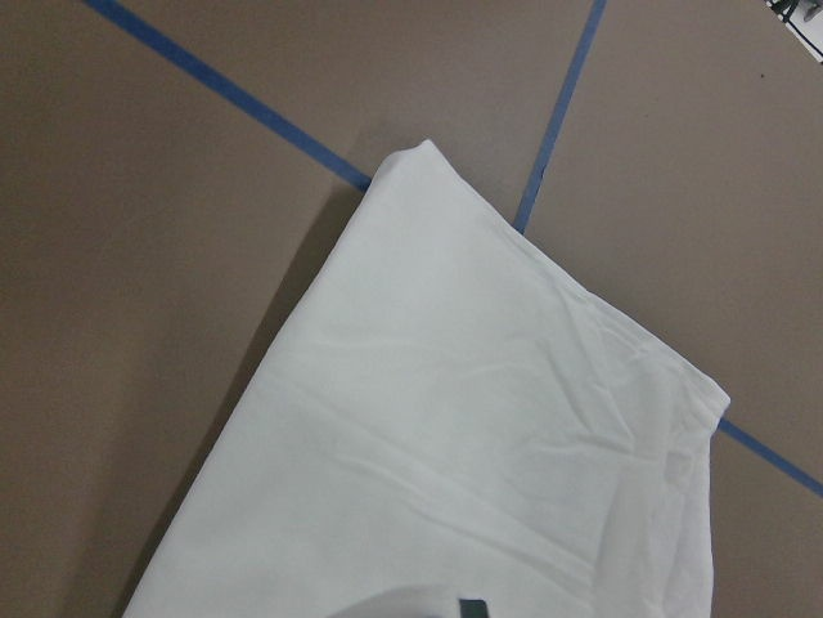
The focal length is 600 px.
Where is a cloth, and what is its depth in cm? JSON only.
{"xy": [453, 421], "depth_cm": 34.0}
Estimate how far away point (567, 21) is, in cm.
43.4
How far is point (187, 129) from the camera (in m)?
0.294
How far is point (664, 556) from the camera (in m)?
0.398
